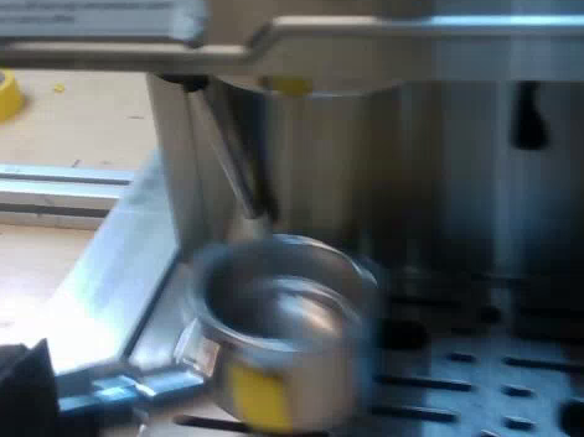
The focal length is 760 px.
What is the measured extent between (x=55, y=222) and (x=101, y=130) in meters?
0.114

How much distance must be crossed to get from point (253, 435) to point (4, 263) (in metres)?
0.263

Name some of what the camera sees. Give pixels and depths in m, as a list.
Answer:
- drip tray grate [518,398]: 0.307 m

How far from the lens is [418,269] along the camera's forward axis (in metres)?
0.372

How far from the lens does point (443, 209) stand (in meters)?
0.348

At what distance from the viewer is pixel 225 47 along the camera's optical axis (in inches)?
7.51

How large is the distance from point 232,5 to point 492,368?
20.6 cm

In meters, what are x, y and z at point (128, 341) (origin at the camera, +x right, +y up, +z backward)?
(-0.076, -0.058, -0.364)

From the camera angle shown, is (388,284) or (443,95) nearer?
(443,95)

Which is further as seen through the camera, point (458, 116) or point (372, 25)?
point (458, 116)

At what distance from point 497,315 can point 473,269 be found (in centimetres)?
2.9

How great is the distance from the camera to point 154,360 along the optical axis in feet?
1.146

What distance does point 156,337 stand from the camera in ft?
1.184

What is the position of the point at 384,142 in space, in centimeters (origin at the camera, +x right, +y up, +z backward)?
(4.1, 3.4, -33.5)

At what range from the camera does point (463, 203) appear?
1.129 ft

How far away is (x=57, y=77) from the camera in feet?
2.243

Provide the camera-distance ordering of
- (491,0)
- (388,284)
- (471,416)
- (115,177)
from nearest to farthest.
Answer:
(491,0)
(471,416)
(388,284)
(115,177)

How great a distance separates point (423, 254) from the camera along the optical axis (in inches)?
14.43
